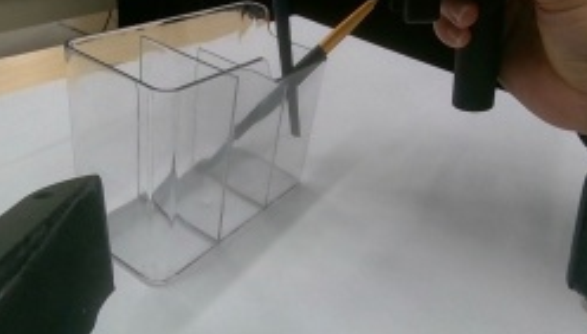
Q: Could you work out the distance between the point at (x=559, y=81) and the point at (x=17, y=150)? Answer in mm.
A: 308 mm.
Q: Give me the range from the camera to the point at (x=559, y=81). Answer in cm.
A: 25.9 cm.
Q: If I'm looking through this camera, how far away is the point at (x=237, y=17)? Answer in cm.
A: 29.6 cm.
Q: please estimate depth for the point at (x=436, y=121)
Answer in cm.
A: 44.5 cm.
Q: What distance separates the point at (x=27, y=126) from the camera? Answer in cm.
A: 33.2 cm.
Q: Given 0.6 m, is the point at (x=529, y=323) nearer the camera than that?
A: Yep.
